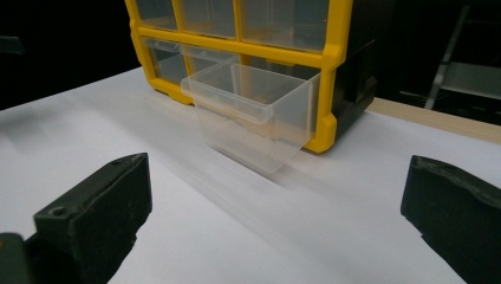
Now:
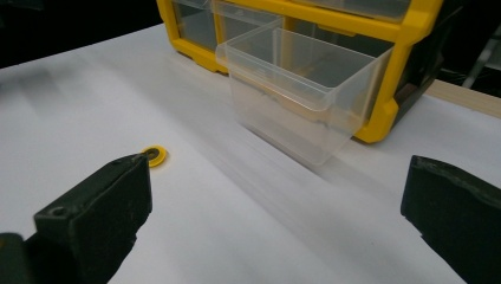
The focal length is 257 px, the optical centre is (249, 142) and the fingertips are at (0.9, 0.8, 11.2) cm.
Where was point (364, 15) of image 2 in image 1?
[298, 50]
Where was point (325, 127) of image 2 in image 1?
[272, 139]
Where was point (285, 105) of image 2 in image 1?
[248, 128]
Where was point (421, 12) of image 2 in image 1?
[334, 45]
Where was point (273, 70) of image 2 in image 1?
[226, 95]
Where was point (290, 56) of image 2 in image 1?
[249, 86]
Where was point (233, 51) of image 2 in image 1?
[195, 83]
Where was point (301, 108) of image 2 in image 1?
[251, 124]
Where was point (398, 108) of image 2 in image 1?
[337, 120]
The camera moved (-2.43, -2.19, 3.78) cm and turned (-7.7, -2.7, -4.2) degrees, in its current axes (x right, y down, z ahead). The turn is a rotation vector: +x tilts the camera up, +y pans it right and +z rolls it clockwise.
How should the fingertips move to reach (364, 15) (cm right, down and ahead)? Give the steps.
Same point in image 1: (298, 50)
Lens distortion: small
With the camera's turn undone = (298, 50) rotated by (7.7, 2.7, 4.2) degrees = (322, 12)
Parallax in x = 322 − 364 = -42 px
Pixels from centre = 322 − 249 = 73 px
Depth = (focal length × move right − pixels from centre × move ahead) ÷ parallax = (257 × (-2.43) − 73 × 3.78) ÷ (-42) = (-624.51 − 275.94) ÷ (-42) = -900.45 ÷ (-42) = 21.4 cm
Right of the camera = (x − centre x) × depth ÷ focal length = (364 − 249) × 21.4 ÷ 257 = 9.6 cm
Down from the camera = (y − centre y) × depth ÷ focal length = (15 − 142) × 21.4 ÷ 257 = -10.6 cm
From the fingertips = (right, down, depth) − fingertips = (9.6, -10.6, 21.4) − (0.9, 0.8, 11.2) = (8.7, -11.4, 10.2) cm
Between the fingers? no
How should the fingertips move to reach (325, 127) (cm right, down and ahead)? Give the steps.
Same point in image 1: (272, 139)
Lens distortion: small
With the camera's turn undone = (272, 139) rotated by (7.7, 2.7, 4.2) degrees = (286, 106)
Parallax in x = 286 − 325 = -39 px
Pixels from centre = 286 − 249 = 37 px
Depth = (focal length × move right − pixels from centre × move ahead) ÷ parallax = (257 × (-2.43) − 37 × 3.78) ÷ (-39) = (-624.51 − 139.86) ÷ (-39) = -764.37 ÷ (-39) = 19.6 cm
Right of the camera = (x − centre x) × depth ÷ focal length = (325 − 249) × 19.6 ÷ 257 = 5.8 cm
Down from the camera = (y − centre y) × depth ÷ focal length = (127 − 142) × 19.6 ÷ 257 = -1.1 cm
From the fingertips = (right, down, depth) − fingertips = (5.8, -1.1, 19.6) − (0.9, 0.8, 11.2) = (4.9, -1.9, 8.4) cm
Between the fingers? no
